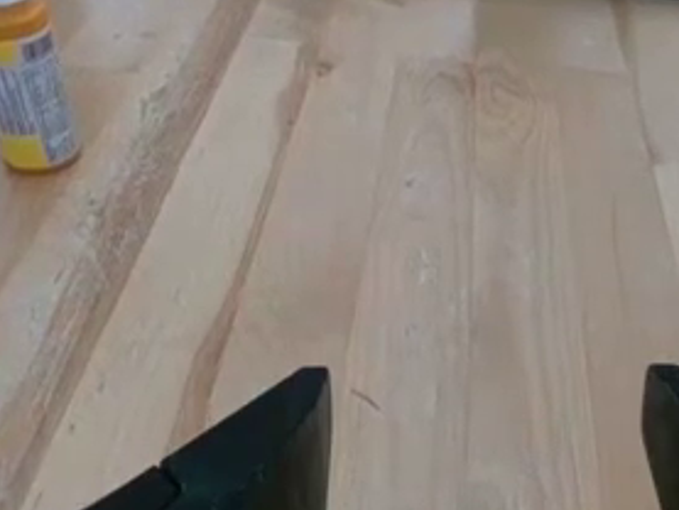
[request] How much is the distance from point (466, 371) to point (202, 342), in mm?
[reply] 102 mm
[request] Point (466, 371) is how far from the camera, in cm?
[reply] 30.0 cm
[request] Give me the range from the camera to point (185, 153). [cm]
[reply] 39.5 cm
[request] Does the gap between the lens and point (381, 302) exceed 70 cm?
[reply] no
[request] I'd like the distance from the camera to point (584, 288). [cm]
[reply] 33.5 cm
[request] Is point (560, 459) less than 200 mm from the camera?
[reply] no
